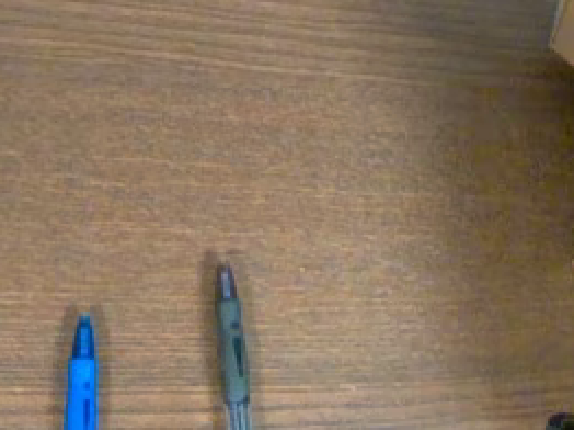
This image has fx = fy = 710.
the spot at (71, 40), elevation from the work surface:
0.0 cm
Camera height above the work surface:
29.7 cm
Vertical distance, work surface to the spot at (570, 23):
2.3 cm
